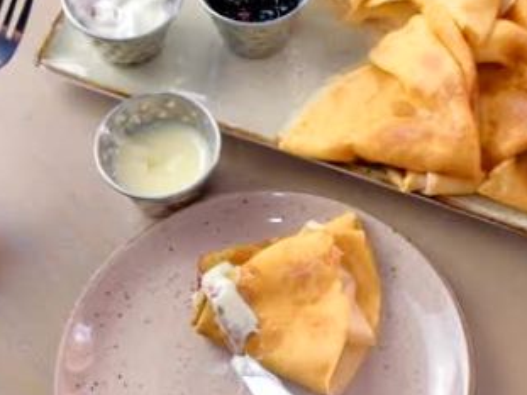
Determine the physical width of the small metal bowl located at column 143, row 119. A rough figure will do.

Around 6 cm.

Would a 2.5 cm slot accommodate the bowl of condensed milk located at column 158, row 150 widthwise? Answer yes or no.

No.

